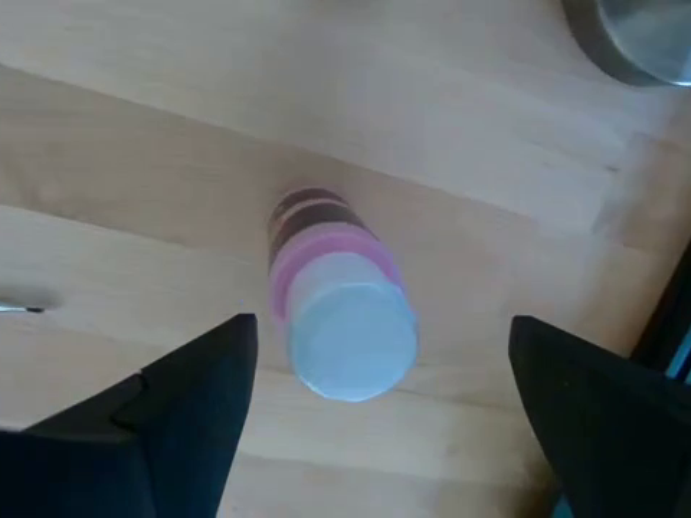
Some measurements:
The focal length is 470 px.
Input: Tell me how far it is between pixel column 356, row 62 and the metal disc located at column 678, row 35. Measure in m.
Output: Approx. 0.116 m
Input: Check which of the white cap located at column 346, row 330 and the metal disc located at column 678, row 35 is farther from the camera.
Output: The metal disc
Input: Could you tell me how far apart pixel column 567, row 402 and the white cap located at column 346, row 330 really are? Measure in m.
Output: Approx. 0.042 m
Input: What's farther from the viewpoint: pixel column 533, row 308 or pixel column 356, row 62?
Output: Pixel column 533, row 308
